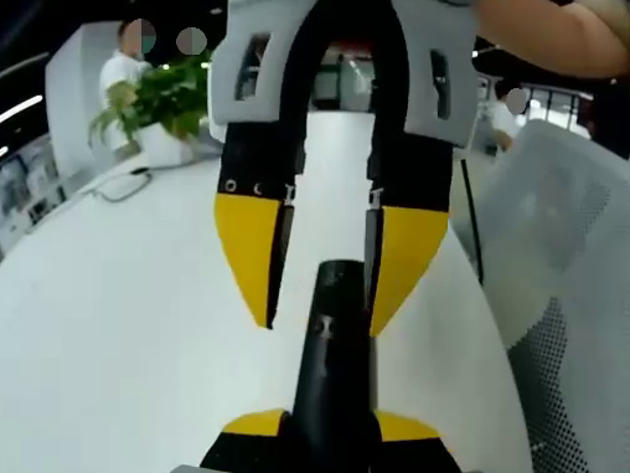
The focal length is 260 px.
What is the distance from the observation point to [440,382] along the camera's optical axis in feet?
0.420

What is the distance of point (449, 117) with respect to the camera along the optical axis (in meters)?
0.071

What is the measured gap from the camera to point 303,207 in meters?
0.329

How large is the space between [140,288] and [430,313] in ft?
0.878

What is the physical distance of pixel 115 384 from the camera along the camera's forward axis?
0.132 meters

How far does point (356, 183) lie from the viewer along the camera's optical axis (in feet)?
1.290

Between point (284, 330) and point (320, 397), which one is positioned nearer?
point (320, 397)

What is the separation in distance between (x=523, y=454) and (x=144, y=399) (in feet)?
0.804

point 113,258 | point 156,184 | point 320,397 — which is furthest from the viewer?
point 156,184

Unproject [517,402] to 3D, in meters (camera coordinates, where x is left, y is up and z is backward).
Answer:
(-0.127, -0.098, -0.103)

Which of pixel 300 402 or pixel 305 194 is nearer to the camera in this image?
pixel 300 402

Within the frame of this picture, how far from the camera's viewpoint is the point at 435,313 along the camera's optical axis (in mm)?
176

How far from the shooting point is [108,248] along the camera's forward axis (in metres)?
0.296

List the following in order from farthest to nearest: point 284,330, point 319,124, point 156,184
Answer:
point 319,124 → point 156,184 → point 284,330

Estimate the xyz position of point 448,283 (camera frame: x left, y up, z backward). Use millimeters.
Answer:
(-114, -37, -202)

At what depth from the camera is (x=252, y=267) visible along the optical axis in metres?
0.089

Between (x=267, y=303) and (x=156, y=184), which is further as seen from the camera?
(x=156, y=184)

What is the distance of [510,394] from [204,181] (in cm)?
51.9

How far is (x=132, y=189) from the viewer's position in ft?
1.693

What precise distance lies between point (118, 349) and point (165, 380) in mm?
65

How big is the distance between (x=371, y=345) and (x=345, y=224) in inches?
6.22

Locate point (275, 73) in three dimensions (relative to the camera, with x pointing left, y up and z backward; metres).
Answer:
(0.013, 0.053, -0.072)
